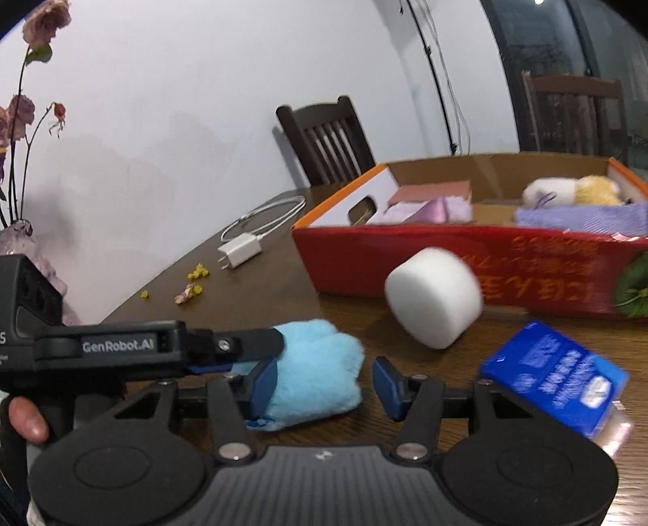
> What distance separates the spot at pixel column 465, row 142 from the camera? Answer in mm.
1481 mm from the camera.
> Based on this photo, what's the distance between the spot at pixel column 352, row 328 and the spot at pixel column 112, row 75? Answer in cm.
About 67.3 cm apart.
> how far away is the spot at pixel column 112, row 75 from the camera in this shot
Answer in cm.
I'd estimate 37.4 cm.
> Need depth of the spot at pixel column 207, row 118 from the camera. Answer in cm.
Roughly 58.5 cm.
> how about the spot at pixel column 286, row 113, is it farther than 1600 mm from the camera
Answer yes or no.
no
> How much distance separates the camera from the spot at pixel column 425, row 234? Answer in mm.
The camera is 188 mm from the spot at pixel column 425, row 234.
